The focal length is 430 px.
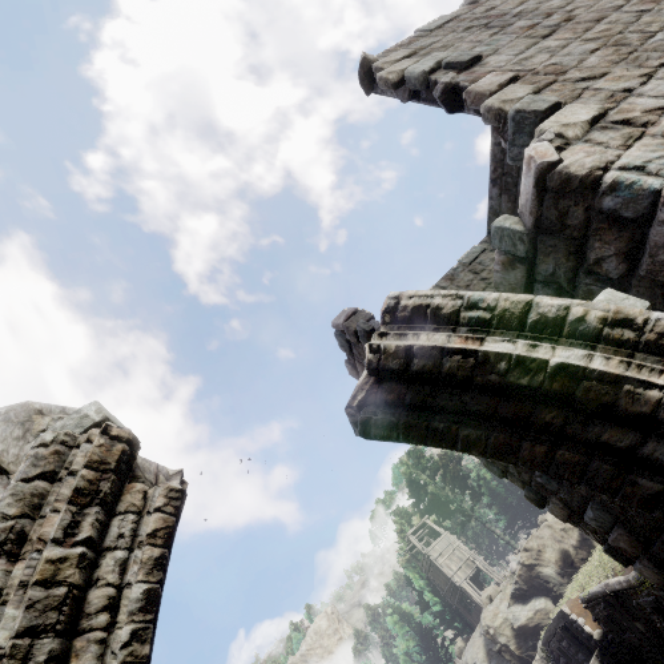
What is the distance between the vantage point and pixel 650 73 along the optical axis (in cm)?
419

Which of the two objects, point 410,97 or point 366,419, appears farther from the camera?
point 410,97

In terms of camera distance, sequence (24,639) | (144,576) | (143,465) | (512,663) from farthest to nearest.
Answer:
1. (512,663)
2. (143,465)
3. (144,576)
4. (24,639)

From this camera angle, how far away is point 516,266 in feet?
14.3

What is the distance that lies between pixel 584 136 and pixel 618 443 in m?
2.89

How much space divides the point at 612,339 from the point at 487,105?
11.1 ft

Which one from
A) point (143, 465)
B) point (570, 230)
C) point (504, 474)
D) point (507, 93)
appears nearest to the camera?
point (143, 465)

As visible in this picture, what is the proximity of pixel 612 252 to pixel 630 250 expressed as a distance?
5.2 inches

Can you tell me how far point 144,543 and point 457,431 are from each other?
6.03 feet

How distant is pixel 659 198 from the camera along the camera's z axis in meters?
3.03

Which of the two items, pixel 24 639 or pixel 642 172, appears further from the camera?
pixel 642 172

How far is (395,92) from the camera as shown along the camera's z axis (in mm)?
6181

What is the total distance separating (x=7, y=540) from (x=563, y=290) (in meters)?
4.59

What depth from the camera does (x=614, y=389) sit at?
2006 mm

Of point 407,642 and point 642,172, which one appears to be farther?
point 407,642

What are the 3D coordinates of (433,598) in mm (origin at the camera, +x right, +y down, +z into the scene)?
(10861, 28559, 45453)

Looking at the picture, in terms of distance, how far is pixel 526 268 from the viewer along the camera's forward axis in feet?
14.0

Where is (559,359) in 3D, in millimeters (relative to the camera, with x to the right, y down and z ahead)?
(1118, 138, 2084)

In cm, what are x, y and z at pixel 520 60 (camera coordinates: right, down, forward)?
(232, -333, 523)

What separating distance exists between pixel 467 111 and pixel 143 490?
18.4 feet

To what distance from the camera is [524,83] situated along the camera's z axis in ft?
15.6

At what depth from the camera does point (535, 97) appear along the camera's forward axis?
4189mm

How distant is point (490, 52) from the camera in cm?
568
